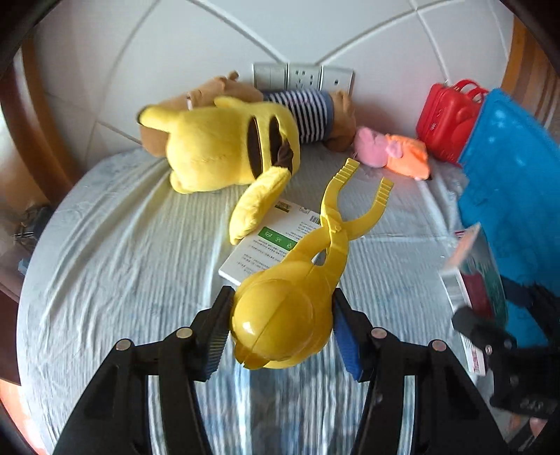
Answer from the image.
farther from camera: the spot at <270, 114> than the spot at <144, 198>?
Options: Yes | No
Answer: No
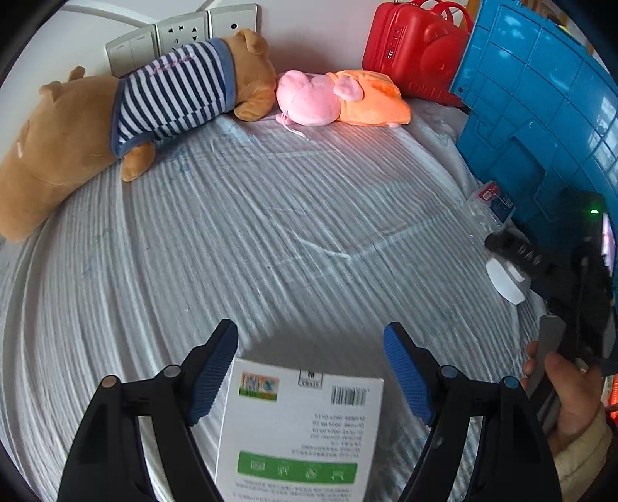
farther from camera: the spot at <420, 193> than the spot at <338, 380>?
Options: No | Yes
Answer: Yes
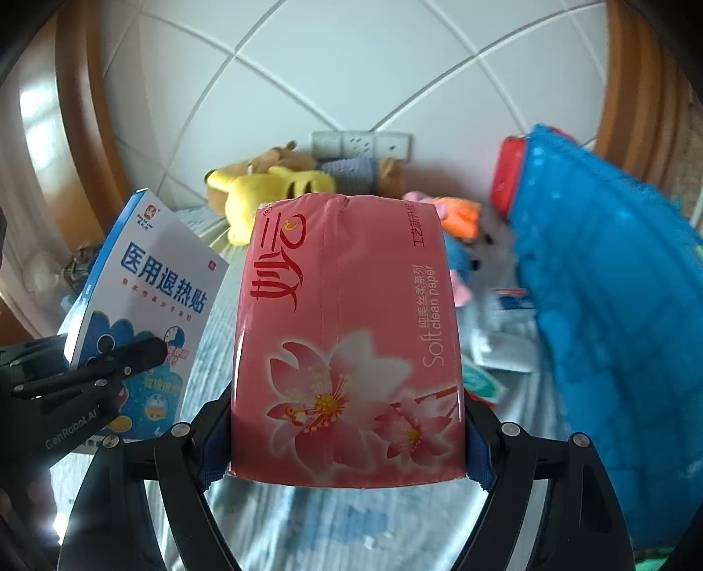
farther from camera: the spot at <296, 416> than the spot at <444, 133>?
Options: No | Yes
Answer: No
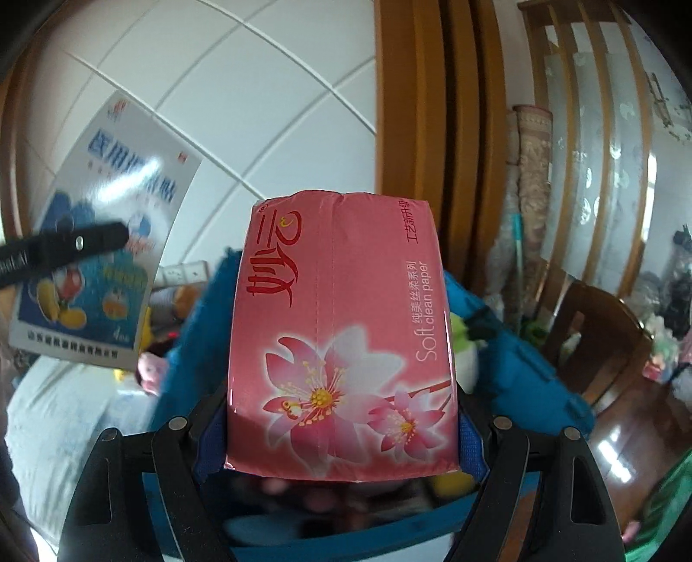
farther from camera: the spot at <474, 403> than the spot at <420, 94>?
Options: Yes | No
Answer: No
